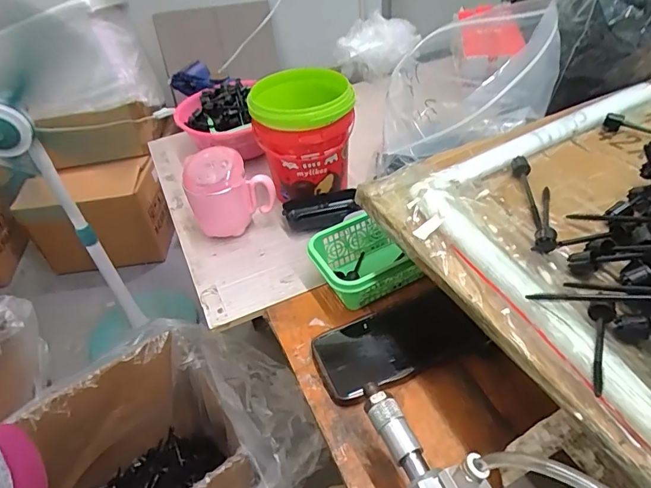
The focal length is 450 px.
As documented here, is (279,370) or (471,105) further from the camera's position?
(279,370)

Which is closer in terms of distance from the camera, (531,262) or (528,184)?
(531,262)

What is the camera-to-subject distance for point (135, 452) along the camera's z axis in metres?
0.937

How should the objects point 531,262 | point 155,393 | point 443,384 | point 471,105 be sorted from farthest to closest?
point 155,393 > point 471,105 > point 443,384 > point 531,262

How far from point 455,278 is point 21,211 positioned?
1.592m

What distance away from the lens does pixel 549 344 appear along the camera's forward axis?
0.277 meters

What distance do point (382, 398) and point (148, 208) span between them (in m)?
1.431

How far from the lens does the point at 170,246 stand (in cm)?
165.8

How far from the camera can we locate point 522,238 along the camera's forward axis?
0.358 m

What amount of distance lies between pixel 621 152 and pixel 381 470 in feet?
1.196

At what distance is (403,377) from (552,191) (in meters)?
0.214

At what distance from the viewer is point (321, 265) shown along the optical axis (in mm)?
480

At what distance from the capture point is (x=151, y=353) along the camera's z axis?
81.7 centimetres

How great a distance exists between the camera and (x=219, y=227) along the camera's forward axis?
1.944 ft

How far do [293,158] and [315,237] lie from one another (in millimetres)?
131

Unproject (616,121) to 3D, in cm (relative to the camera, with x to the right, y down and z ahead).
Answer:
(29.3, -12.3, 45.5)

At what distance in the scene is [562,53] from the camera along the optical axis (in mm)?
529

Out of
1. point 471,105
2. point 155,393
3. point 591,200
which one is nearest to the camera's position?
point 591,200

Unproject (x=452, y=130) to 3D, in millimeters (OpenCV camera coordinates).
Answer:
(138, -123, 491)

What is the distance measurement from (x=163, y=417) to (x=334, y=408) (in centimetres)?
63.4

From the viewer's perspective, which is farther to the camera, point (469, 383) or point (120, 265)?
point (120, 265)

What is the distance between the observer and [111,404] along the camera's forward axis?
0.812 m

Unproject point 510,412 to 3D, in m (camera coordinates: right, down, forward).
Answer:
(0.162, 0.148, 0.397)
